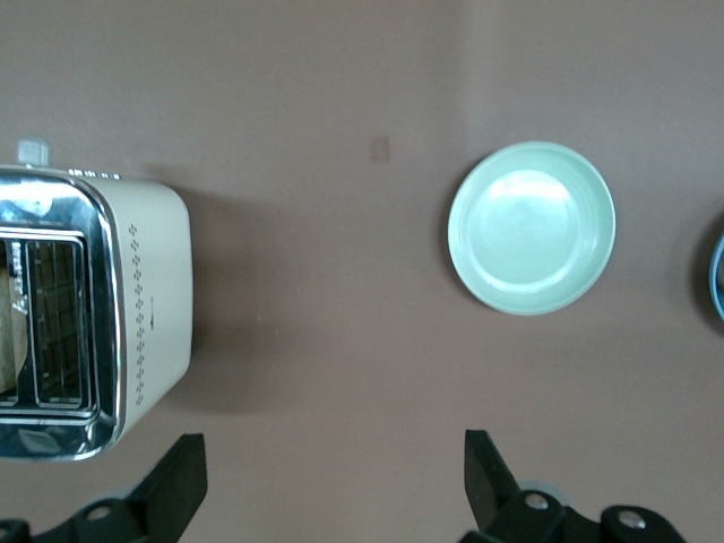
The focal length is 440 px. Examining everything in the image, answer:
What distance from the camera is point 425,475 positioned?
1.915ft

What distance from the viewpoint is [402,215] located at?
0.526 m

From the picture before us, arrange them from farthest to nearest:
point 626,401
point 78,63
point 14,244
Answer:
1. point 626,401
2. point 78,63
3. point 14,244

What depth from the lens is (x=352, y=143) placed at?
51.1 centimetres

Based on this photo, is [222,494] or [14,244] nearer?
[14,244]

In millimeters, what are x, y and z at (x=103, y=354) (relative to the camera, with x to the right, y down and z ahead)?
(-218, 65, 361)

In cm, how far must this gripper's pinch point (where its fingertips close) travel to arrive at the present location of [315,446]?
44.3

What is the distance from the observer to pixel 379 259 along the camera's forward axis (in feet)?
1.754

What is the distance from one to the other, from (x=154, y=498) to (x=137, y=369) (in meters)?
0.318

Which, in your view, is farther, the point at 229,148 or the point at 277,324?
the point at 277,324

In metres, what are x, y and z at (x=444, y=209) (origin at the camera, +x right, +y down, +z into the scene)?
(0.094, -0.080, 0.526)

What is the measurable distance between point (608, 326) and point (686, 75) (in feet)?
1.013

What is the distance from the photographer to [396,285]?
54.1cm

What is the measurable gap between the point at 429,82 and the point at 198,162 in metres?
0.284

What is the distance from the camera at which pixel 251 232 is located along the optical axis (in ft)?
1.726

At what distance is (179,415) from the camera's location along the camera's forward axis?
22.14 inches

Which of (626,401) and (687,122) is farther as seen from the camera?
(626,401)

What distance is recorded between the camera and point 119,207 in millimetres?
364

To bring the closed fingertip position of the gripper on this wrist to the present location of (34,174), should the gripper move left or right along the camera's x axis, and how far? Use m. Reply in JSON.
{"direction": "left", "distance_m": 0.244}

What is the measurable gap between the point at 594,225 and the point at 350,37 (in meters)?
0.359

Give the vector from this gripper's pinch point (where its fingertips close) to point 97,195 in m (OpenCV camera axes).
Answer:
(-0.202, -0.127, 0.180)

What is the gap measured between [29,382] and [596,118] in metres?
0.636

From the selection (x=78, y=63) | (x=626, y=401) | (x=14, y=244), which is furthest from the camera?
(x=626, y=401)

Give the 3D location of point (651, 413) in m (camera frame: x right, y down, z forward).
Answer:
(0.378, 0.182, 0.576)

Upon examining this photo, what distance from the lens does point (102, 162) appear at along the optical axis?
508 mm

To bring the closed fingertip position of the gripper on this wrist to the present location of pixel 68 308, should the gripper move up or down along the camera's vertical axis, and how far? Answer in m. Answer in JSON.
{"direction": "up", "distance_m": 0.033}

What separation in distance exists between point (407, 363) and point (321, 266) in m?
0.164
